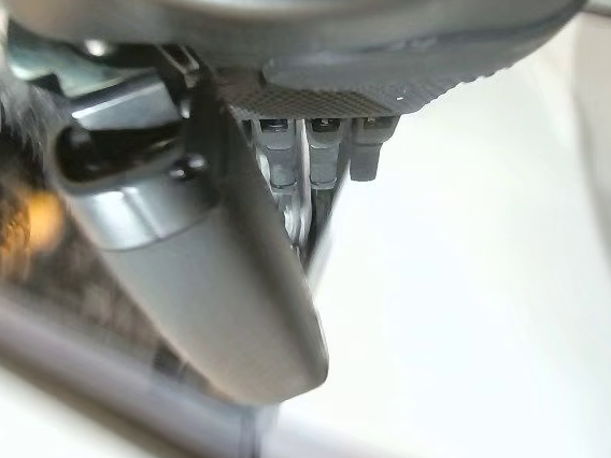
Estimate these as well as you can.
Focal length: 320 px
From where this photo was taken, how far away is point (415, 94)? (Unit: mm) 71 mm
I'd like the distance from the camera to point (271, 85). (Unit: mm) 65 mm
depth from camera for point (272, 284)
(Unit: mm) 67 mm
